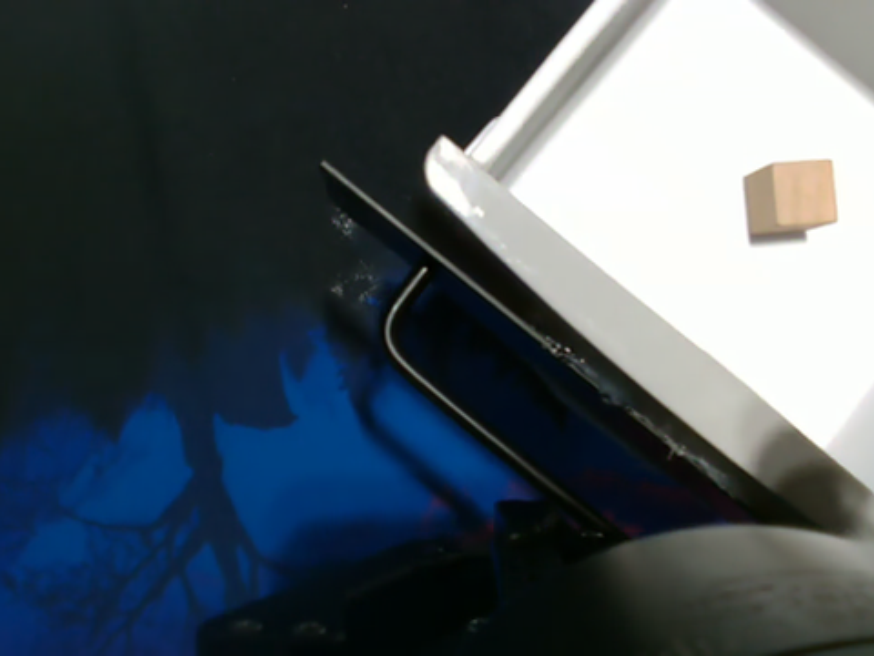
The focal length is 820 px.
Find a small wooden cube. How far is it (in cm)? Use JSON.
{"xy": [791, 206], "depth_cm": 25.3}
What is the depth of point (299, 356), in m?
0.360
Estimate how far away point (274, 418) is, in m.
0.357
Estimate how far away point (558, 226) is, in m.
0.269
